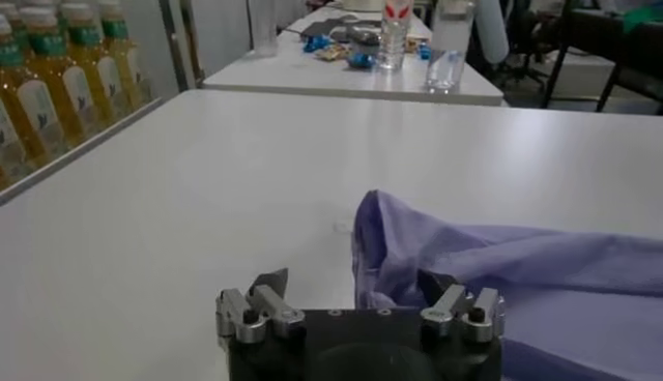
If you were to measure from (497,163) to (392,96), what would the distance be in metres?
0.29

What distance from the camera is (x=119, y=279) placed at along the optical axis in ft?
0.81

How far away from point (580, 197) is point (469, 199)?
0.12 meters

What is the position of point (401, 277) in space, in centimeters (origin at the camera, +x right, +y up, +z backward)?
(5.2, -6.1, -25.6)

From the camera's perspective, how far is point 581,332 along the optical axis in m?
0.22

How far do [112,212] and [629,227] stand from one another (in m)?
0.48

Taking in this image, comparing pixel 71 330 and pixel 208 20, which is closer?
pixel 71 330

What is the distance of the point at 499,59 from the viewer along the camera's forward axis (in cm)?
204.8

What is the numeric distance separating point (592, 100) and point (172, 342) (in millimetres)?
3850

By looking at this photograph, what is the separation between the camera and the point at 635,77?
249.9 cm

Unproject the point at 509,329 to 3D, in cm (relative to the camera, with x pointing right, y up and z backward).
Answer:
(12.2, -9.2, -23.3)

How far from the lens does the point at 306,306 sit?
0.769ft

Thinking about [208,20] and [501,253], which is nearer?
[501,253]

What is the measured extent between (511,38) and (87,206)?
3.92 metres

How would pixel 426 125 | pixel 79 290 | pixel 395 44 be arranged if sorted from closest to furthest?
pixel 79 290 < pixel 426 125 < pixel 395 44

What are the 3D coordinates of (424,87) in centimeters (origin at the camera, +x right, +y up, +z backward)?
(18.1, 21.3, -66.9)

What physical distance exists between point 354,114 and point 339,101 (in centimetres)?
6.0

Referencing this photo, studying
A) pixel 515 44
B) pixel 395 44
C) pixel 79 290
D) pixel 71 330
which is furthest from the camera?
pixel 515 44

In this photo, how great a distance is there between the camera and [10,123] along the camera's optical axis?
1.491 feet

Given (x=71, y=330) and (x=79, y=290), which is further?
(x=79, y=290)

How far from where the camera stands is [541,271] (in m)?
0.25

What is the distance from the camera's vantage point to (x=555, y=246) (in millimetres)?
258

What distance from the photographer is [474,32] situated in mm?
2071
